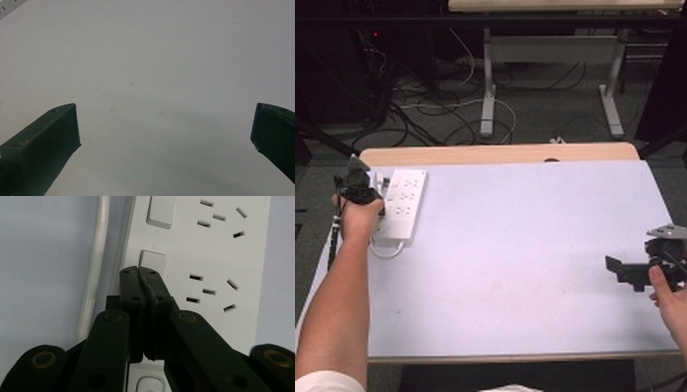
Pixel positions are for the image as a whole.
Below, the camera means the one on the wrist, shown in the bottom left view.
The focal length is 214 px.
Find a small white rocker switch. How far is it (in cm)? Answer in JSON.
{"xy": [152, 262], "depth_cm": 11.3}
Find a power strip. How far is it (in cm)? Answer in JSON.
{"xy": [203, 254], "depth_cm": 11.9}
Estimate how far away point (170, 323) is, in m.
0.074
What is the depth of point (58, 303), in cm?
12.6
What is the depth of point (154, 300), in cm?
7.6
